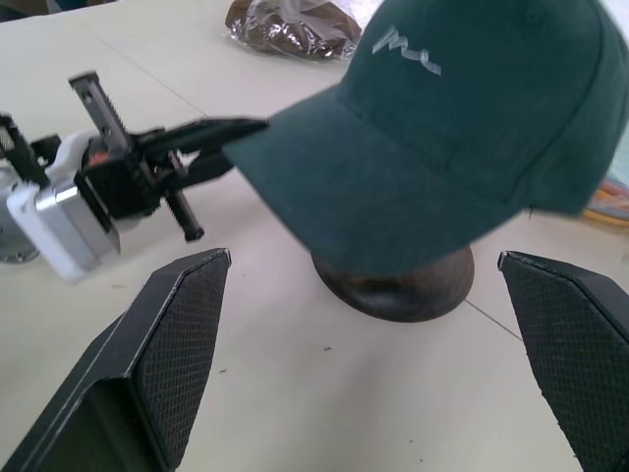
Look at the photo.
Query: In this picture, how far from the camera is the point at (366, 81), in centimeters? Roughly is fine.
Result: 23cm
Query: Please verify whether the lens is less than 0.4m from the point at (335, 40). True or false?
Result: false
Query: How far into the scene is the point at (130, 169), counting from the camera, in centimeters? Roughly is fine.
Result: 20cm
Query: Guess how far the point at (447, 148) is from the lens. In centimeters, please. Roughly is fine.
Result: 21cm
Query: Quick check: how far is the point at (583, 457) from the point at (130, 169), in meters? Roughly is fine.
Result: 0.21m
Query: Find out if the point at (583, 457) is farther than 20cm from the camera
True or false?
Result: false
